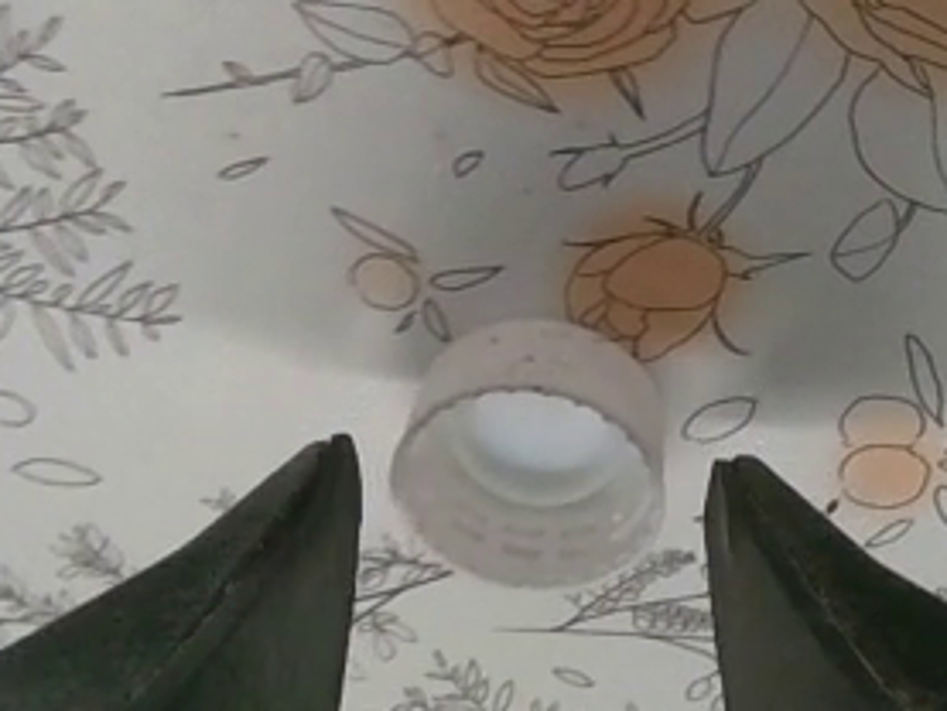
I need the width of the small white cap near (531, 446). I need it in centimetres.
2.9 cm
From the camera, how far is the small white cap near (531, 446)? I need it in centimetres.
15.2 cm
